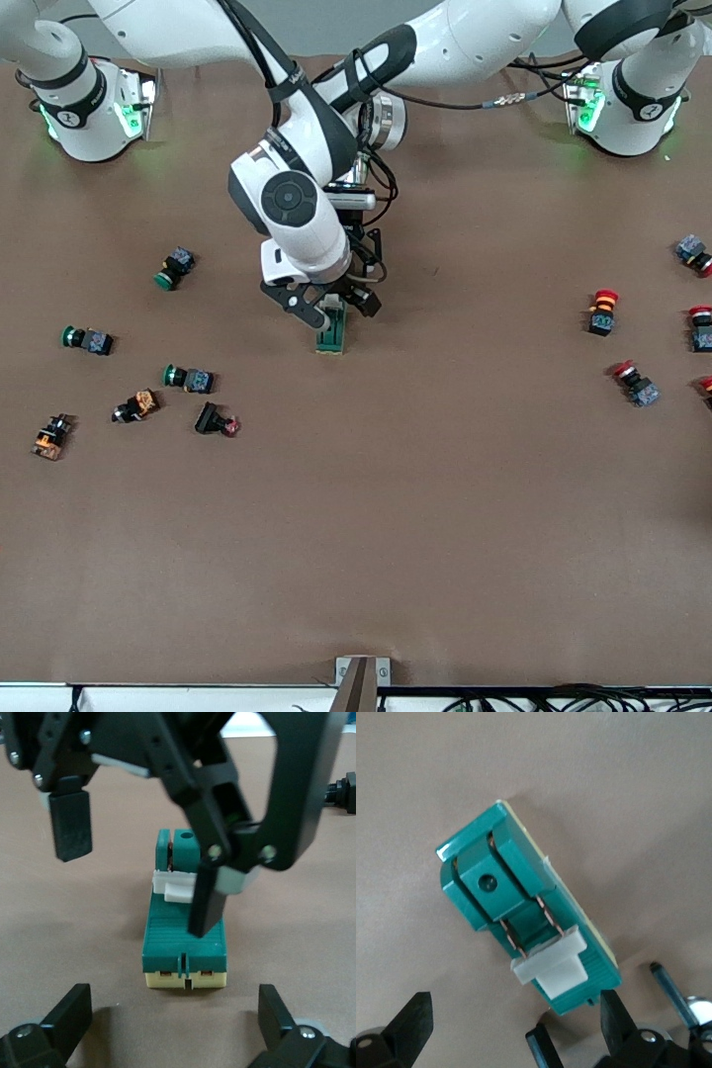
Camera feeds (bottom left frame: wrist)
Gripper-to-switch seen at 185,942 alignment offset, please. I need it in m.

right by 0.006m / up by 0.039m

